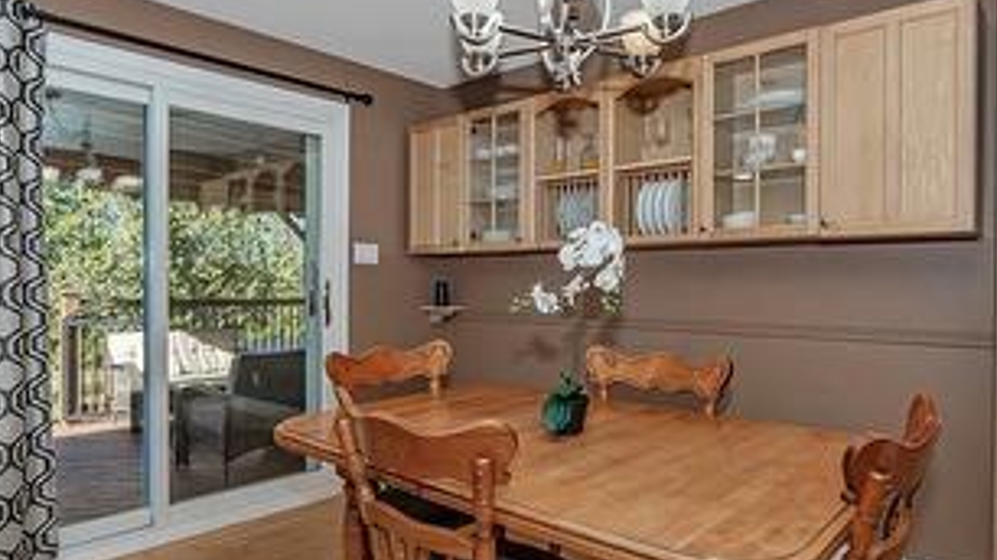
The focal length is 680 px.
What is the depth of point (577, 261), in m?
2.137
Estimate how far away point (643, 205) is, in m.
3.148
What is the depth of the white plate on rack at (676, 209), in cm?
304.5
